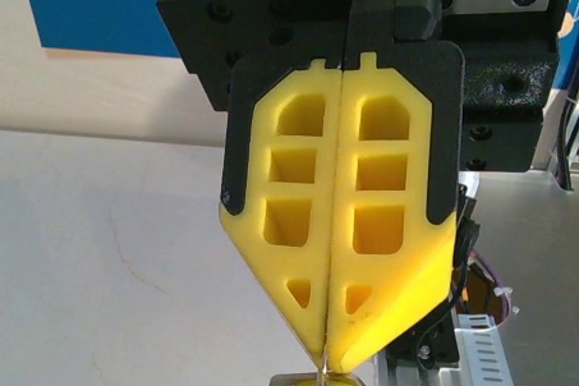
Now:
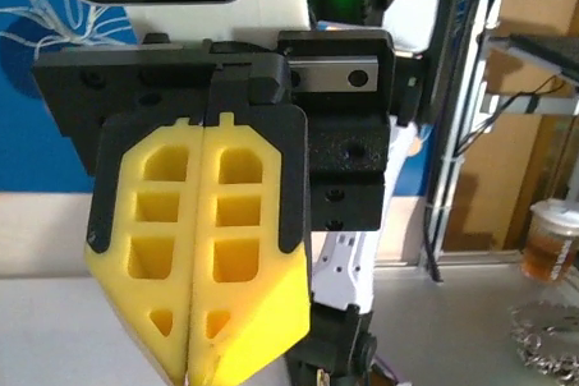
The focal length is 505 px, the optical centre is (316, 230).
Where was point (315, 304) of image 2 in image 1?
hidden
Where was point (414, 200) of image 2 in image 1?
[554, 92]
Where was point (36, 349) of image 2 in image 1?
[145, 205]
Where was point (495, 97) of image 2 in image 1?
out of view
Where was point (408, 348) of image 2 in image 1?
[517, 254]
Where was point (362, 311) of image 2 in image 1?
[465, 197]
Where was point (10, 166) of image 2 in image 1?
[131, 27]
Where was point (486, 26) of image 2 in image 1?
out of view
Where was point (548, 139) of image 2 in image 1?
out of view
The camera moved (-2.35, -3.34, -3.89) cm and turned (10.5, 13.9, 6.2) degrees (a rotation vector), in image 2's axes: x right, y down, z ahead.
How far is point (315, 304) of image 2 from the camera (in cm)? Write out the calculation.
In image 1: hidden, so can't triangulate
Estimated depth ~ 49.8 cm
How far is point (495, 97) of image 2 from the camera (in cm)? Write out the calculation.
In image 1: out of view, so can't triangulate
Estimated depth ~ 76.3 cm
